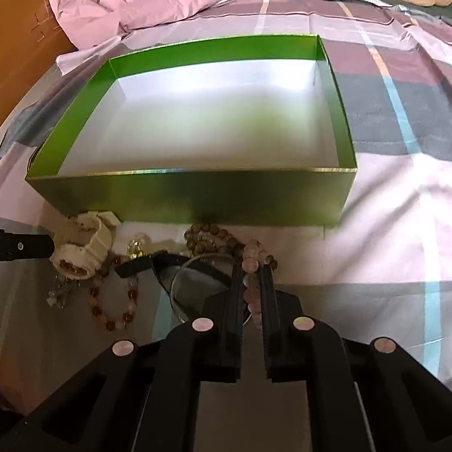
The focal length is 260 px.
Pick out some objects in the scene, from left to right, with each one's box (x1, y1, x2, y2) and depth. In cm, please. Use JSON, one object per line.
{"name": "green box", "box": [26, 35, 357, 226], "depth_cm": 27.1}
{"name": "white wristwatch", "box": [50, 212, 120, 280], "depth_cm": 17.6}

